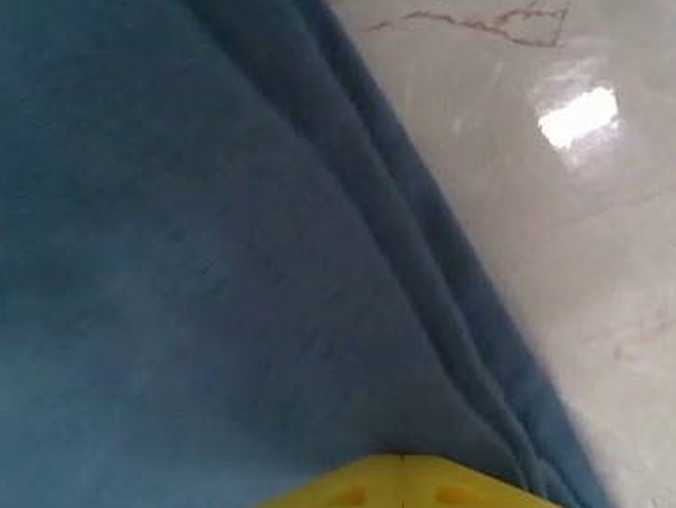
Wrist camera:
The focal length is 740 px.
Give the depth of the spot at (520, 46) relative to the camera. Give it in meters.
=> 0.078
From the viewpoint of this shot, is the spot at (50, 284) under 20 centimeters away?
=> yes
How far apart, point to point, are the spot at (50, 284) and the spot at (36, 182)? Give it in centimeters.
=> 1.3
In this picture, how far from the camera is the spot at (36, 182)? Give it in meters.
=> 0.077
